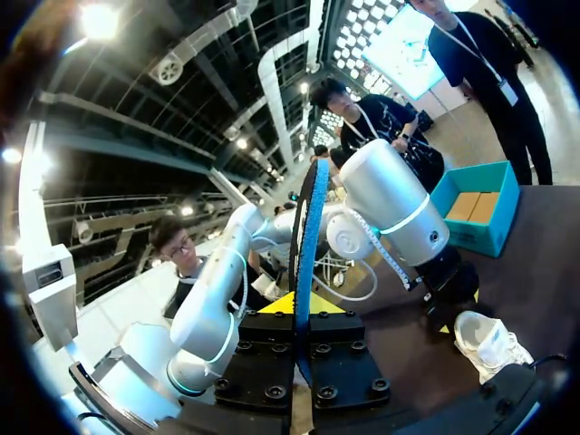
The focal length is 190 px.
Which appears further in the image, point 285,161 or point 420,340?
point 285,161

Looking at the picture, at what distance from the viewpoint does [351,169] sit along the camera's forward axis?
247 millimetres

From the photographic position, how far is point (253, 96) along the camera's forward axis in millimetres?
4740

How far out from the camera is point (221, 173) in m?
6.129

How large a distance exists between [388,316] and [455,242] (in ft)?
1.213

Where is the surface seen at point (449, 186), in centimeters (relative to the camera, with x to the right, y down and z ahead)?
(67.9, -16.9, 67.7)

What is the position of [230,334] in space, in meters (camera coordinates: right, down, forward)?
(-0.136, 0.211, 0.297)

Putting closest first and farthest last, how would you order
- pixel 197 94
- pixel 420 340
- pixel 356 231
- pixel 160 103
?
pixel 356 231, pixel 420 340, pixel 160 103, pixel 197 94

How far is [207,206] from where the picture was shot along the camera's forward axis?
663.8cm

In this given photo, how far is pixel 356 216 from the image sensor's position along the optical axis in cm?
27.9

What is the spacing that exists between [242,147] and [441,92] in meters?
6.608

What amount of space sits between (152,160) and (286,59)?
4670mm

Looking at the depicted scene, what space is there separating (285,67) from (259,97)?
4.251 feet

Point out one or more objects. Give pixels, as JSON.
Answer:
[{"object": "insole", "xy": [304, 235]}]

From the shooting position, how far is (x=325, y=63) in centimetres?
496.4

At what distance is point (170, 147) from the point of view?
13.383 feet

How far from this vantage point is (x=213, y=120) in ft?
15.254

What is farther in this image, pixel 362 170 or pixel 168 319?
pixel 168 319
